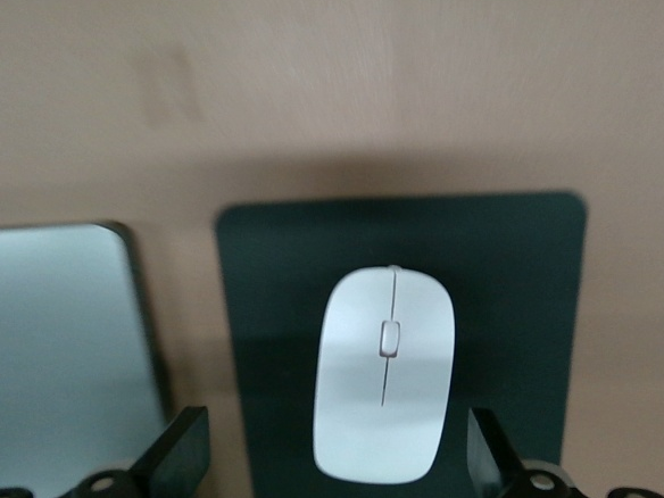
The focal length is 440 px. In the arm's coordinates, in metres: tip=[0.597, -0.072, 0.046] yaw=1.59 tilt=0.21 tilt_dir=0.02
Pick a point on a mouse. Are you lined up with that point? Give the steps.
Mouse: pixel (388, 331)
Where the gripper would land: (344, 363)
Error right in the picture ≈ 0.019 m
Error up in the picture ≈ 0.015 m
Picture right, in the arm's axes = (cos(yaw), sin(yaw)) = (cos(1.59), sin(1.59)) = (-0.019, 1.000)
Picture up, in the arm's axes = (-sin(yaw), cos(yaw)) = (-1.000, -0.019)
Move = error right × picture right + error up × picture up = 0.019 × (-0.019, 1.000) + 0.015 × (-1.000, -0.019) = (-0.015, 0.019) m
New position = tip + move = (0.597, -0.072) + (-0.015, 0.019) = (0.582, -0.053) m
Distance to move = √((-0.015)² + 0.019²) = 0.024 m
Lined up (within 0.02 m)? 0.024 ≥ 0.02, so no
